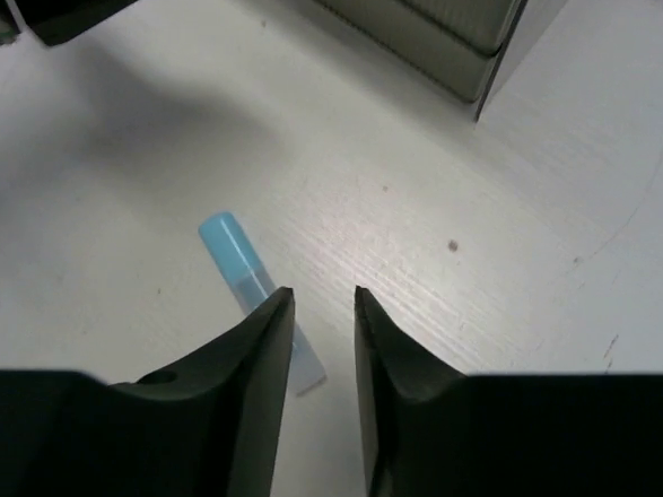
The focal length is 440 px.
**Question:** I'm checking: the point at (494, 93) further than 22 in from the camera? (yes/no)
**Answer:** No

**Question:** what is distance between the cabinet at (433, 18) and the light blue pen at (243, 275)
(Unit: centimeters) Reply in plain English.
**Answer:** The direct distance between the cabinet at (433, 18) and the light blue pen at (243, 275) works out to 17.6 cm.

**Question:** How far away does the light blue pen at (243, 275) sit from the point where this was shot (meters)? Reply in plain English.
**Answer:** The light blue pen at (243, 275) has a depth from the camera of 0.264 m.

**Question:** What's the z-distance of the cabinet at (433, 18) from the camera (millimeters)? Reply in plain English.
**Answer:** The cabinet at (433, 18) is at a depth of 230 mm.

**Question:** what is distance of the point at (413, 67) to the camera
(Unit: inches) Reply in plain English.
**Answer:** Relative to the camera, the point at (413, 67) sits at a depth of 11.6 in.

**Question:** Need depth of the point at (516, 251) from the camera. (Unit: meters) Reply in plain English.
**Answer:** From where the picture was taken, the point at (516, 251) is about 0.264 m away.

